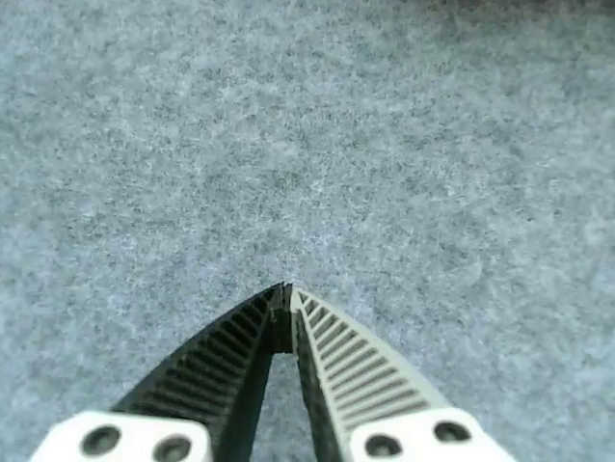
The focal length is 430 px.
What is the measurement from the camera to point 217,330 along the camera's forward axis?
10.5 cm

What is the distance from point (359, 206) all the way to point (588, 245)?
6.8 cm

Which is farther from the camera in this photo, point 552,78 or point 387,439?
point 552,78

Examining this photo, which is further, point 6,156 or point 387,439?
point 6,156

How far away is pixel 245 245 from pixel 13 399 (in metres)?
0.084

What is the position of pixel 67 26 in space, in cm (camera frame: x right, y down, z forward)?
(-7.6, -6.5, 13.9)

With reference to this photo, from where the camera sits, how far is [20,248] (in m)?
0.134

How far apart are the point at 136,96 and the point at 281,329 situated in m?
0.085

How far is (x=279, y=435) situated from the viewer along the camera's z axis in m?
0.130

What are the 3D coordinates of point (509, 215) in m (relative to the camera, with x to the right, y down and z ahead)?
(0.060, -0.005, 0.130)

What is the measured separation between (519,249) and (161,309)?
10.9 cm

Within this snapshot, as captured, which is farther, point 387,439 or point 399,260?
point 399,260

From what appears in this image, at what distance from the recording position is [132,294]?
0.133m

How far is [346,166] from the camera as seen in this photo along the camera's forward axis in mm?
133

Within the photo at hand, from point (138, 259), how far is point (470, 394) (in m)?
0.107

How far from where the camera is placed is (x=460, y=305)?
12.9 cm

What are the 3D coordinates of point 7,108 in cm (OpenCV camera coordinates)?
(-9.5, -3.9, 13.8)

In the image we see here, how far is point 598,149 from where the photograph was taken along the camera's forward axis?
0.429 feet

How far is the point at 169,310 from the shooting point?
0.132m

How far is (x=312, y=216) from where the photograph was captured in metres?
0.132

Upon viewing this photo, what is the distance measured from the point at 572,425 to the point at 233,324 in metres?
0.103
